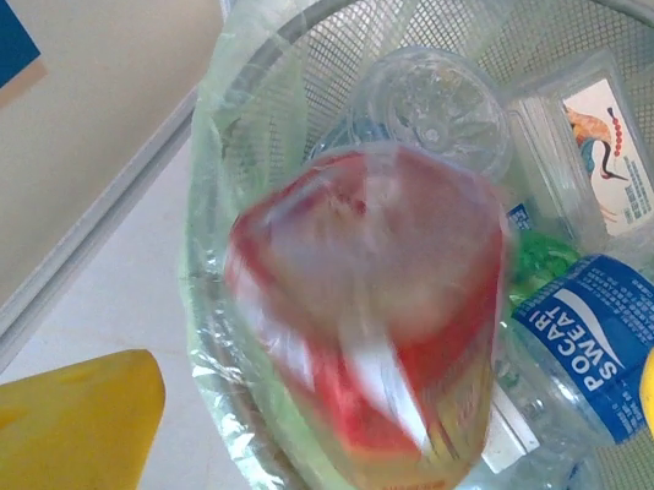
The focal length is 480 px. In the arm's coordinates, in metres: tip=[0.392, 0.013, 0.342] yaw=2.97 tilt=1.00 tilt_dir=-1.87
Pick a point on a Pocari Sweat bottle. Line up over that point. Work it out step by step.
Pocari Sweat bottle: pixel (600, 355)
Spot straight below the gripper: (380, 393)
Gap right in the image: about 0.089 m
Gap up in the image: about 0.021 m
Image right, in the arm's axes = (cos(yaw), sin(yaw)) = (cos(2.97), sin(2.97)) = (-0.985, 0.171)
Image up, in the arm's axes = (-sin(yaw), cos(yaw)) = (-0.171, -0.985)
Move = gap right * image right + gap up * image up = 0.089 * (-0.985, 0.171) + 0.021 * (-0.171, -0.985) = (-0.091, -0.005) m
New position = tip + move = (0.392, 0.013) + (-0.091, -0.005) = (0.301, 0.008) m
Distance to move = sqrt((-0.091)^2 + (-0.005)^2) = 0.091 m
Already lined up (within 0.02 m)? 0.091 >= 0.02, so no
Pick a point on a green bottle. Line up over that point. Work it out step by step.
Green bottle: pixel (539, 257)
Spot straight below the gripper: (380, 393)
Gap right in the image: about 0.097 m
Gap up in the image: about 0.082 m
Image right, in the arm's axes = (cos(yaw), sin(yaw)) = (cos(2.97), sin(2.97)) = (-0.985, 0.171)
Image up, in the arm's axes = (-sin(yaw), cos(yaw)) = (-0.171, -0.985)
Move = gap right * image right + gap up * image up = 0.097 * (-0.985, 0.171) + 0.082 * (-0.171, -0.985) = (-0.110, -0.064) m
New position = tip + move = (0.392, 0.013) + (-0.110, -0.064) = (0.282, -0.051) m
Distance to move = sqrt((-0.110)^2 + (-0.064)^2) = 0.127 m
Already lined up (within 0.02 m)? 0.127 >= 0.02, so no
